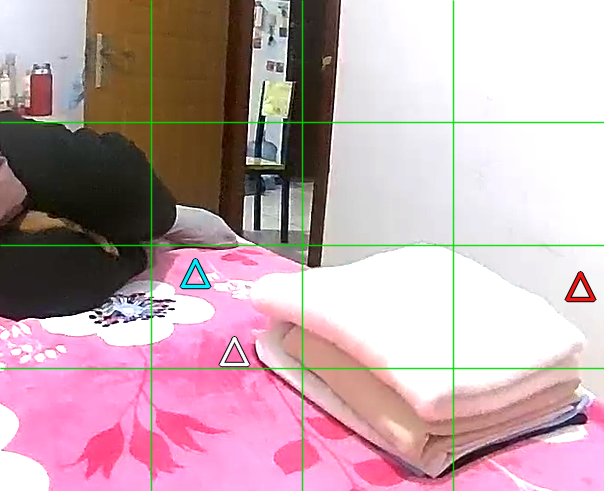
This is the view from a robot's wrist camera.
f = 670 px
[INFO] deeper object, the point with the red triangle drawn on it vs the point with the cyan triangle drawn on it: the point with the red triangle drawn on it
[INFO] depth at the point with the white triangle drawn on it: 76.1 cm
